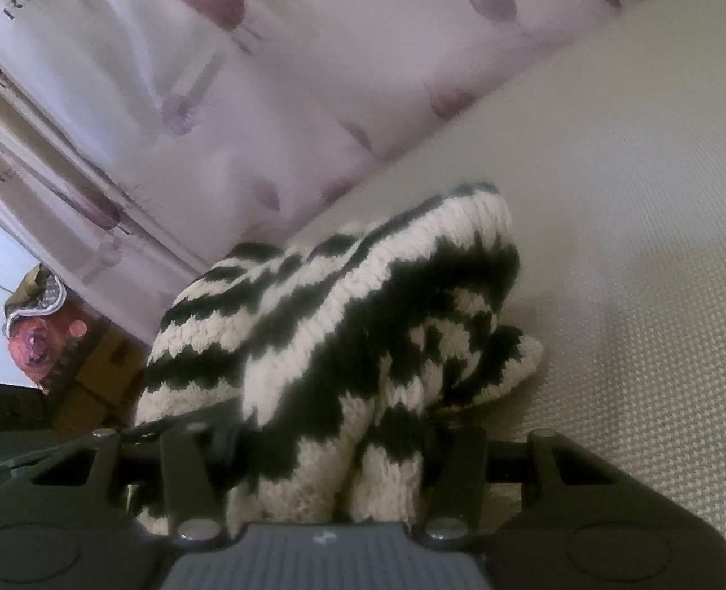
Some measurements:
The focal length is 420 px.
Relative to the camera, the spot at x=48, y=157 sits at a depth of 705 millimetres.
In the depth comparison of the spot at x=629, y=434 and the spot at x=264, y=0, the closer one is the spot at x=629, y=434.
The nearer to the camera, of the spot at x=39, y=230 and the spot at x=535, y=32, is the spot at x=535, y=32.
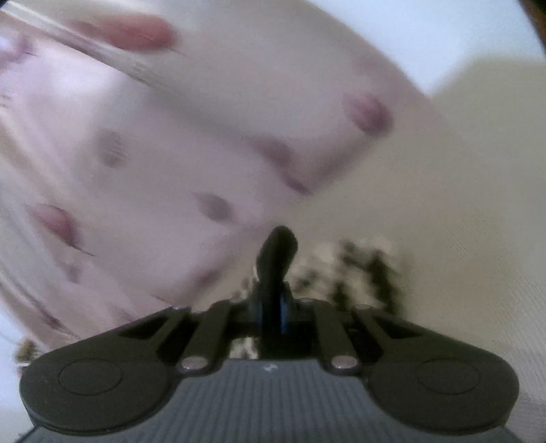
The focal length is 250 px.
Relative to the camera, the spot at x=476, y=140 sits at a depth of 172 millimetres.
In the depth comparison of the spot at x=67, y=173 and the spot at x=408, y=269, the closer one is the spot at x=408, y=269.
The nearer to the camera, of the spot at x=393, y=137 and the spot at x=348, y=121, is the spot at x=393, y=137.
